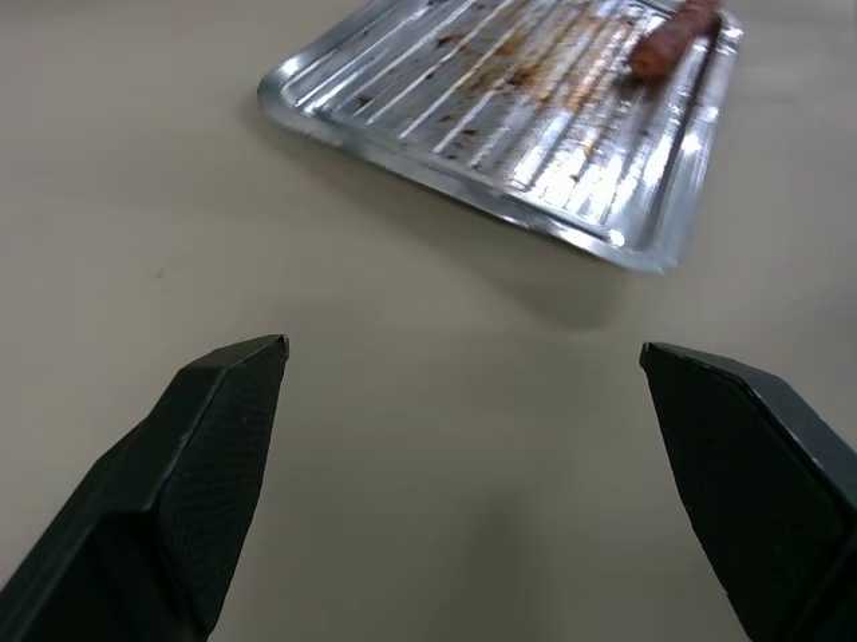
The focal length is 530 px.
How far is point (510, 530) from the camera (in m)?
0.105
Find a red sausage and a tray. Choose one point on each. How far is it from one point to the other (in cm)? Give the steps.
Red sausage: pixel (656, 56), depth ≈ 23.1 cm
Tray: pixel (506, 106), depth ≈ 20.5 cm
Offset in the image plane ≈ 7.8 cm
Depth offset = 23.1 - 20.5 = 2.6 cm
Total distance = √(offset in the image plane² + depth offset²) = √(7.8² + 2.6²) = 8.2 cm
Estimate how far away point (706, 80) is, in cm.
23.1
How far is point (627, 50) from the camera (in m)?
0.243
